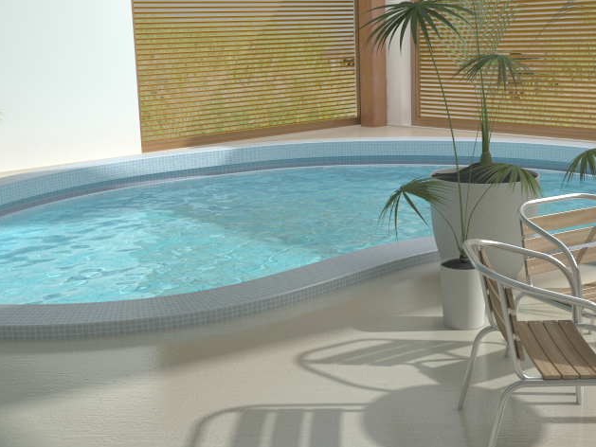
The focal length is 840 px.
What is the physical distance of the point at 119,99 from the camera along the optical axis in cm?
1082

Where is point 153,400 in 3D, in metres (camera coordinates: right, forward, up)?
(-0.62, 3.65, -0.76)

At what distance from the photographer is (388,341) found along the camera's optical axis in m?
4.22

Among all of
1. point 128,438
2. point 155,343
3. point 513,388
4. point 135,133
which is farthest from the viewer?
point 135,133

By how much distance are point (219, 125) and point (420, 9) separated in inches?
594

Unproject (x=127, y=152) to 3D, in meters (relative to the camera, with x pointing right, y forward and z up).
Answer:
(-2.23, 11.01, 0.93)

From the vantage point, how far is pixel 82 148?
10611mm

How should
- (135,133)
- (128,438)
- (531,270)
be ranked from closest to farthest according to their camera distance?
(128,438)
(531,270)
(135,133)

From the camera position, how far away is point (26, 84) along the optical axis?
1002 centimetres

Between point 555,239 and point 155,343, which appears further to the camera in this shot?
point 155,343

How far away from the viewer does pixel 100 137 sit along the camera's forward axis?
10741mm

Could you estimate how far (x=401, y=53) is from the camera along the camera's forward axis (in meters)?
13.1

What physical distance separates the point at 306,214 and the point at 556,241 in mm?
4981

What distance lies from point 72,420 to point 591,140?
9.12 metres

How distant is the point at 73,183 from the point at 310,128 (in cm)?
457

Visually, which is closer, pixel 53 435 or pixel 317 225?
pixel 53 435

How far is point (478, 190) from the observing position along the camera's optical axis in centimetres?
480

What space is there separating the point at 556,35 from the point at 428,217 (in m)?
4.77

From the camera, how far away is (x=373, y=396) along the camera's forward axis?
3600mm

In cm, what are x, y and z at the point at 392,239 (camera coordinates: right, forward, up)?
(82, 729, -13)

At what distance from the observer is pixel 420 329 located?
4370 millimetres

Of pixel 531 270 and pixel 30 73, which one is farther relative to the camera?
pixel 30 73

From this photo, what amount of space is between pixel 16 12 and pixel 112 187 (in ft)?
7.62
